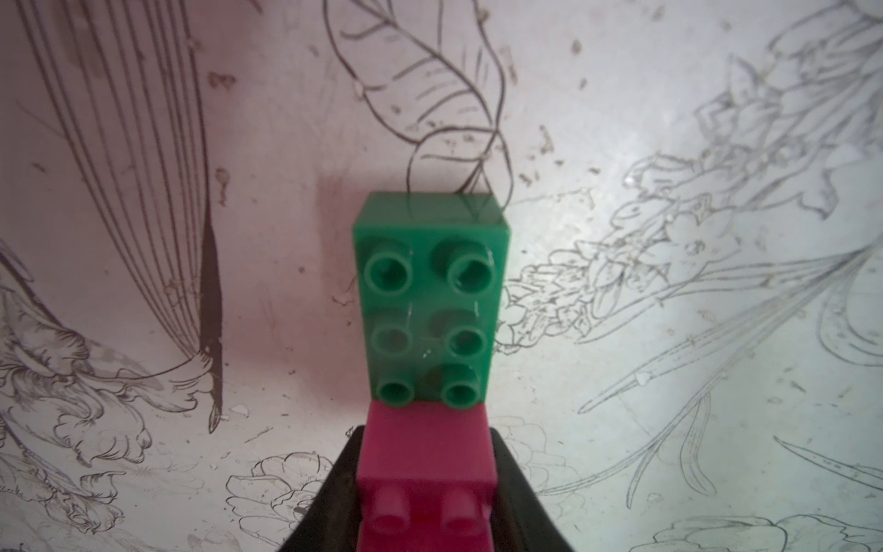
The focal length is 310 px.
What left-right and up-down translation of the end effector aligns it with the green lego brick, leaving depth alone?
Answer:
left by 0.2 cm, then up by 5.8 cm
